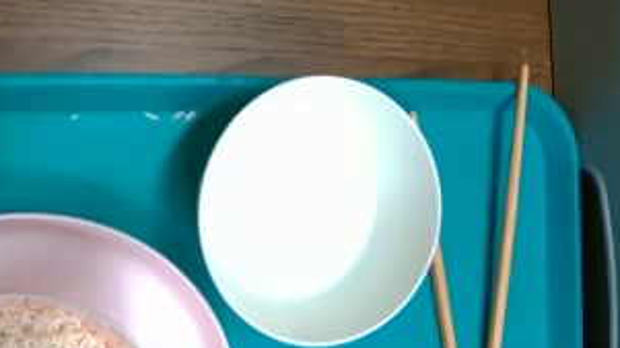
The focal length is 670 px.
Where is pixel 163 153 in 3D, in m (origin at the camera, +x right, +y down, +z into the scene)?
(-0.069, -0.010, 0.316)

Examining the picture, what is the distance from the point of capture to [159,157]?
1.035ft

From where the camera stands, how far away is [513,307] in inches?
15.96

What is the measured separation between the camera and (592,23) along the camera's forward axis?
389 mm

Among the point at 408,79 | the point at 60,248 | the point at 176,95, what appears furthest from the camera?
the point at 408,79

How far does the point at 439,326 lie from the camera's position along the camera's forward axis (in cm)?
38.2

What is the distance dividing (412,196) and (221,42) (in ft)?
0.40

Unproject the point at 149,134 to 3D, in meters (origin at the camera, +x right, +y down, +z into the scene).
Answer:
(-0.075, -0.018, 0.313)

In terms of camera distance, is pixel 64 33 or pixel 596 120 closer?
pixel 64 33

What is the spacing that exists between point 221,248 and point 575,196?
0.22 metres

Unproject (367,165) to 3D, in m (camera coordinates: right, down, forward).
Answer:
(0.028, -0.004, 0.330)

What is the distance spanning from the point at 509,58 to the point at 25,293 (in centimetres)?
29.6

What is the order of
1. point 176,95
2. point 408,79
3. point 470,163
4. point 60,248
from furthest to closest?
point 470,163, point 408,79, point 176,95, point 60,248

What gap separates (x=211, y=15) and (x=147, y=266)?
0.12 meters

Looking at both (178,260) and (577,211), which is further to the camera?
(577,211)

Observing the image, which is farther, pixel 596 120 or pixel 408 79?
pixel 596 120

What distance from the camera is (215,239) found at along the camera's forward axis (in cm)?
30.5

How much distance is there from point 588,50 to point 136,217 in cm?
27.5

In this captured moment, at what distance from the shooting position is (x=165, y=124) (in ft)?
1.04

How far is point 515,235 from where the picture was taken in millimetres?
404

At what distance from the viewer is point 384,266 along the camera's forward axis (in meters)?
0.33

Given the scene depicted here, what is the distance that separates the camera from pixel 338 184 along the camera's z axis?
0.34 metres

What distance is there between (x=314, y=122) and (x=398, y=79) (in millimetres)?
66
